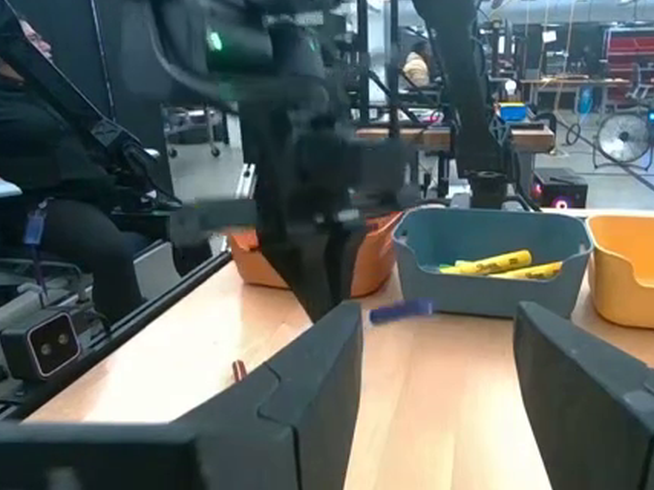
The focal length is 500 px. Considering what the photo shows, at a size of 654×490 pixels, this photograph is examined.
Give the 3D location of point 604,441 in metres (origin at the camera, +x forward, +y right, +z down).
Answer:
(0.064, 0.039, 0.027)

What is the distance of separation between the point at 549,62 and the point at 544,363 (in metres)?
3.876

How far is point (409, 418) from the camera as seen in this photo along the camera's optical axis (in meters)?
0.376

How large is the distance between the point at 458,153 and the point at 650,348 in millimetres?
365

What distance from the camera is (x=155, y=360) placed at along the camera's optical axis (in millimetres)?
481

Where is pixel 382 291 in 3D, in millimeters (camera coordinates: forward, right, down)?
(577, 66, 54)

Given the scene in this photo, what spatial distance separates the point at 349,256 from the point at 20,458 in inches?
11.93

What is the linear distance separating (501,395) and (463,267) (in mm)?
199

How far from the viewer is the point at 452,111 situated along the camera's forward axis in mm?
651

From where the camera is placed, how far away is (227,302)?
0.586 m

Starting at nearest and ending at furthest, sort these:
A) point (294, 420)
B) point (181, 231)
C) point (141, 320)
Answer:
point (294, 420) → point (181, 231) → point (141, 320)

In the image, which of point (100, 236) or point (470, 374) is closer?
point (470, 374)

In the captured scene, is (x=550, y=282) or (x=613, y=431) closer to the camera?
(x=613, y=431)

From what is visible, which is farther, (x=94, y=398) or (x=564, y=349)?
(x=94, y=398)

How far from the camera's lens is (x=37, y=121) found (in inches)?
48.03

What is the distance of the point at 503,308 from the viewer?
0.490 meters

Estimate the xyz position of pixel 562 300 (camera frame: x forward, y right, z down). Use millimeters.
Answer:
(473, 238, 56)

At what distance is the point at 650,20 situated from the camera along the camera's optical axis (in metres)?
3.402

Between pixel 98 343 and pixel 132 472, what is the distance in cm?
51.5

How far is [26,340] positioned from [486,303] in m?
0.405

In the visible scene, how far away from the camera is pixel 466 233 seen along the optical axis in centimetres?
60.8

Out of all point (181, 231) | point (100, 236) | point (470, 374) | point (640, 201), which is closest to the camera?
point (181, 231)

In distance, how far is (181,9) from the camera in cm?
26.0
